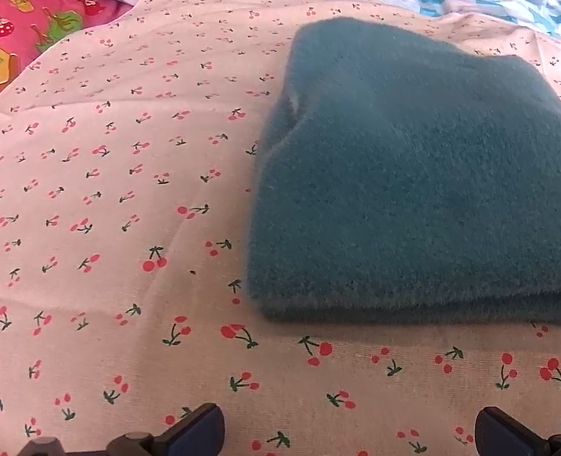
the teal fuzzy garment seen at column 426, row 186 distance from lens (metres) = 0.19
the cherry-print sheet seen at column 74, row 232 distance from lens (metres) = 0.25
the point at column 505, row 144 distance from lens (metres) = 0.19
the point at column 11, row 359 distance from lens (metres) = 0.19
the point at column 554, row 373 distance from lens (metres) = 0.17
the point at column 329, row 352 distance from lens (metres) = 0.19
